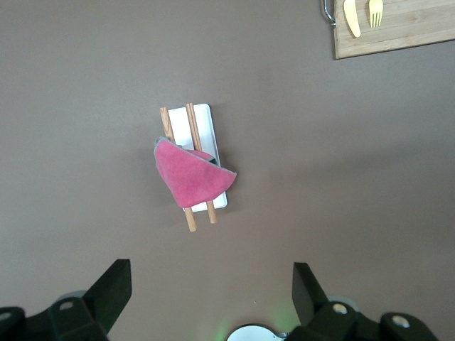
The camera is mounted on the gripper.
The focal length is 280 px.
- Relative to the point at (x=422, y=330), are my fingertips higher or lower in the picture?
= Higher
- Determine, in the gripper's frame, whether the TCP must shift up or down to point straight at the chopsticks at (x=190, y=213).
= down
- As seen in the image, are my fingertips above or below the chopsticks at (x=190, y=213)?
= Below
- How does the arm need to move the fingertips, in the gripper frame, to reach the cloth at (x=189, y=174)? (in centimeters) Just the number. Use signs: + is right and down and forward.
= (-6.3, -3.1, 33.9)
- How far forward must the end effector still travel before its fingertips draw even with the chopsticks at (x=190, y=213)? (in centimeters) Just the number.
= 36.0
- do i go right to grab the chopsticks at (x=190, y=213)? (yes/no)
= No
